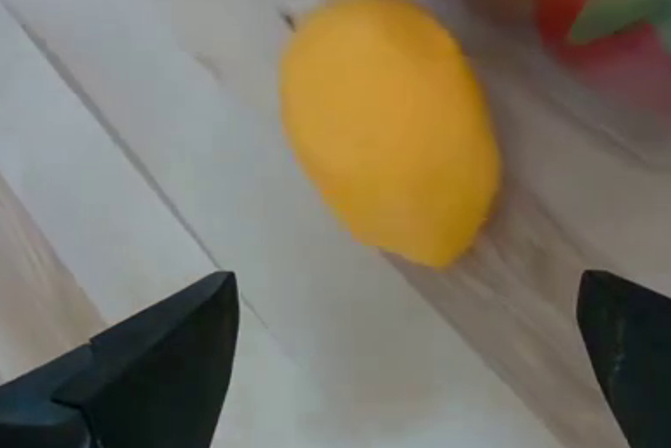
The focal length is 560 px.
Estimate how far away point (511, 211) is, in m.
0.170
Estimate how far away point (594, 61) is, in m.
0.139
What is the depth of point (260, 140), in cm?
19.5
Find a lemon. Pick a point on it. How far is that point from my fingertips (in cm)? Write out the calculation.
Where the fingertips would meet: at (408, 301), depth ≈ 11.0 cm
Lemon: at (388, 125), depth ≈ 13.4 cm
Forward = object depth - fingertip depth = 13.4 - 11.0 = 2.4 cm
Right of the fingertips ≈ -0.3 cm
Down from the fingertips ≈ -3.8 cm
Straight-line distance = sqrt(forward^2 + right^2 + down^2) = sqrt(2.4^2 + (-0.3)^2 + (-3.8)^2) = 4.5 cm
